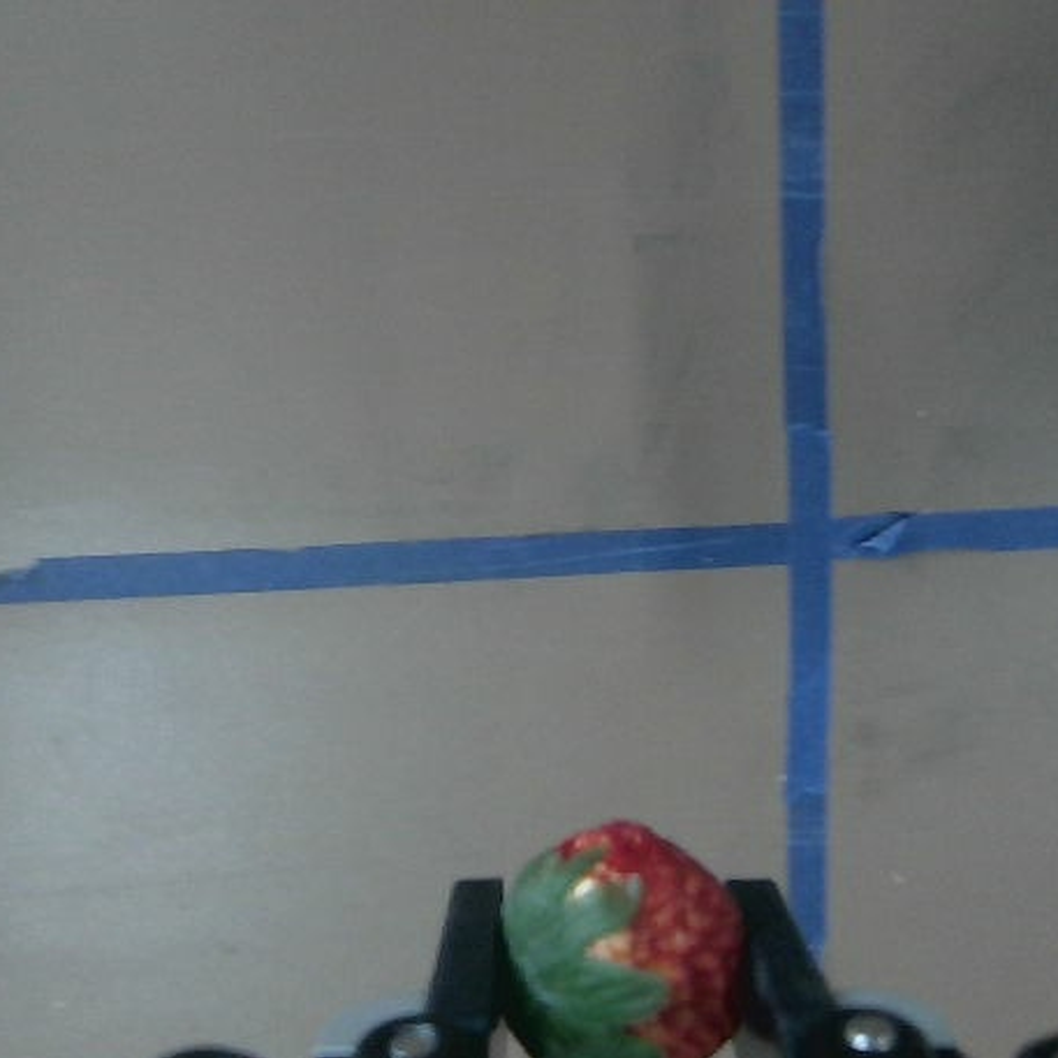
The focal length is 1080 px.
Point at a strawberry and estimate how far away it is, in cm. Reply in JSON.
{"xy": [623, 931], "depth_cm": 12.7}
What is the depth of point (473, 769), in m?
0.25
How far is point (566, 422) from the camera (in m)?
0.24
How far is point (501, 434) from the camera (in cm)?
24.0
